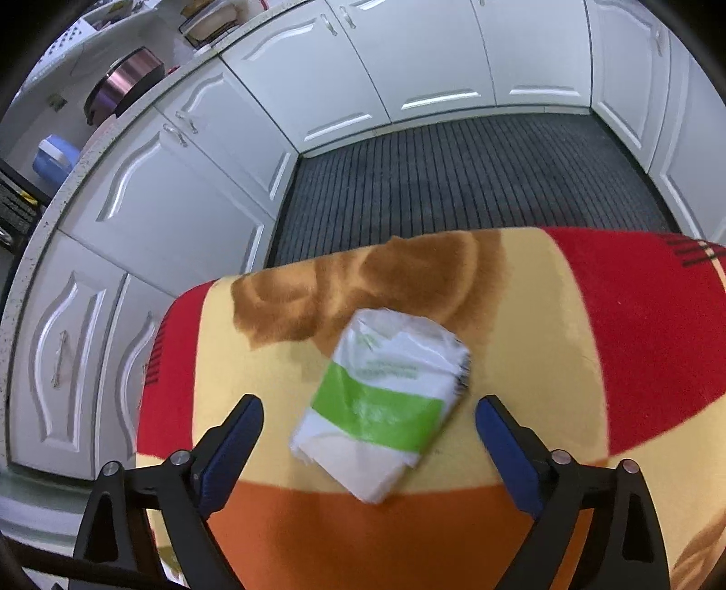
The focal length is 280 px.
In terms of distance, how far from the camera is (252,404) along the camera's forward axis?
0.326 ft

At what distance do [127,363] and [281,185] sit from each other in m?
0.877

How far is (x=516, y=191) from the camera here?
0.699 meters

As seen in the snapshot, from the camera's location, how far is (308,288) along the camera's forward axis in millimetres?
167

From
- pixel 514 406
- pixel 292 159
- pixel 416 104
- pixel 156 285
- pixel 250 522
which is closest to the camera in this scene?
pixel 514 406

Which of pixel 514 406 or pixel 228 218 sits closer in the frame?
pixel 514 406

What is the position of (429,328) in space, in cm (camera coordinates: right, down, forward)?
(2.6, 0.3, 11.4)

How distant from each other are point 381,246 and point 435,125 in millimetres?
1133

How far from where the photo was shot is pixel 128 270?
0.442m

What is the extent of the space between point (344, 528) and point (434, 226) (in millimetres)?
785

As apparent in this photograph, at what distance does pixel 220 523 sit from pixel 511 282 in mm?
231

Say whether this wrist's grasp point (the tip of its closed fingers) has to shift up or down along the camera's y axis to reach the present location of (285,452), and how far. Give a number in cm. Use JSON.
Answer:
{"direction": "down", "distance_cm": 3.4}

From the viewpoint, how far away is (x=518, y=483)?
6.8 centimetres

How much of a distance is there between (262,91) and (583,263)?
4.066ft

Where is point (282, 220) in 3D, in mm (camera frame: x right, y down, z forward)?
(-323, -399, 1016)

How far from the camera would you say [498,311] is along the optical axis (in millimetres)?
118

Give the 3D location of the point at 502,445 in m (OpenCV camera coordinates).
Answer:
(0.047, 0.043, 0.083)

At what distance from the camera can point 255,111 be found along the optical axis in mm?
822

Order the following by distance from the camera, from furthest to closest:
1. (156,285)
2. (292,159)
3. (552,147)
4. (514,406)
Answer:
(292,159) > (552,147) > (156,285) > (514,406)

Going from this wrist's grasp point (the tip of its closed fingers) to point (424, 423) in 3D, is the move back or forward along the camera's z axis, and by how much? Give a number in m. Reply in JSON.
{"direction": "back", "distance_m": 0.030}

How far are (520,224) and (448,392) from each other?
751 mm

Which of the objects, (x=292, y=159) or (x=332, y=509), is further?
(x=292, y=159)

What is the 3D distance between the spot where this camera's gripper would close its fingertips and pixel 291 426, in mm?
47

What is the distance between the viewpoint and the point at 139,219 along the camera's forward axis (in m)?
0.460

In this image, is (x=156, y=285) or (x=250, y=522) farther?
(x=156, y=285)

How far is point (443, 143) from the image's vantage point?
2.878 feet

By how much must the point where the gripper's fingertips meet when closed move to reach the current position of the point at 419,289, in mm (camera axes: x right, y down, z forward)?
(26, -53, 9)
